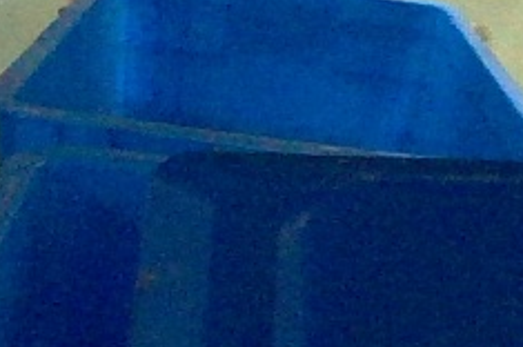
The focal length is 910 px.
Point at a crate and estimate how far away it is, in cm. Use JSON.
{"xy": [168, 58], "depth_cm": 83.7}
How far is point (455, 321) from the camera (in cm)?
7.0
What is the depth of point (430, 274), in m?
0.07
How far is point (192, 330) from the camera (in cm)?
6.7
